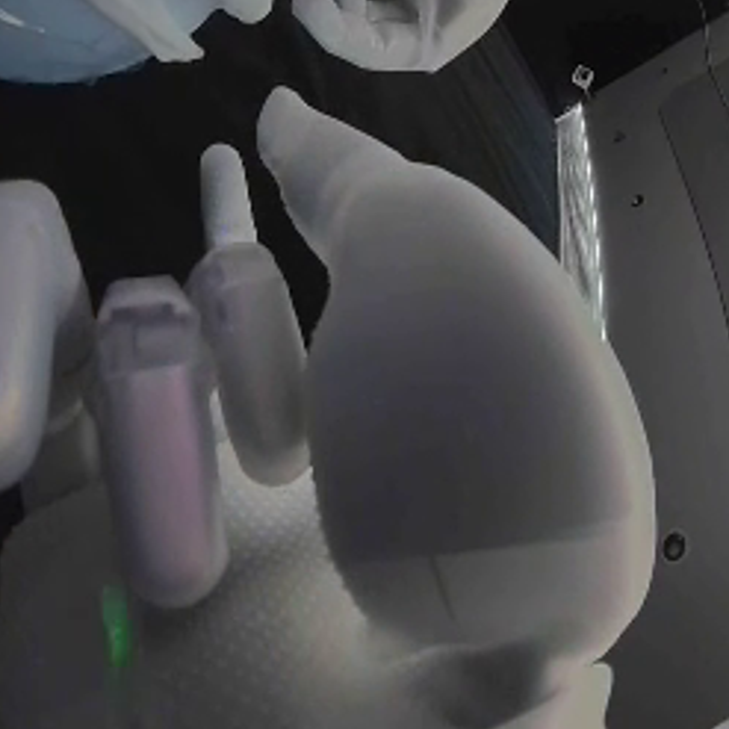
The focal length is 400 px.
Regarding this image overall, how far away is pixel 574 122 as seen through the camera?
2331mm

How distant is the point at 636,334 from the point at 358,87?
1.417 metres

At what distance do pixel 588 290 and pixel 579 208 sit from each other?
531 mm

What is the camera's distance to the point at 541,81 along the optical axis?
2.383 m

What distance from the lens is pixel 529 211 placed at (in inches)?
67.73

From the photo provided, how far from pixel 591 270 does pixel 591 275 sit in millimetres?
30

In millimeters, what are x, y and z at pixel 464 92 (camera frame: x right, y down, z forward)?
(428, -860, 1433)

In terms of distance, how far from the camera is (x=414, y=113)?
1.135 meters

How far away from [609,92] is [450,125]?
1802 mm

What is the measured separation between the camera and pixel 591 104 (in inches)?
89.13

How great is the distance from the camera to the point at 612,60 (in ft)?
6.771

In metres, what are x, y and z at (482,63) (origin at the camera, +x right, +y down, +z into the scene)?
(0.601, -1.129, 1.647)

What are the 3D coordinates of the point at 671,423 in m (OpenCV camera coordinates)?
(1.147, 0.242, 1.288)

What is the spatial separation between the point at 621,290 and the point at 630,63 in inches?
57.46

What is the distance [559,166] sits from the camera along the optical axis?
2.264 metres

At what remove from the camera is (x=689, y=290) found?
139.1cm

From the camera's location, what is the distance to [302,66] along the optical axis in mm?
811
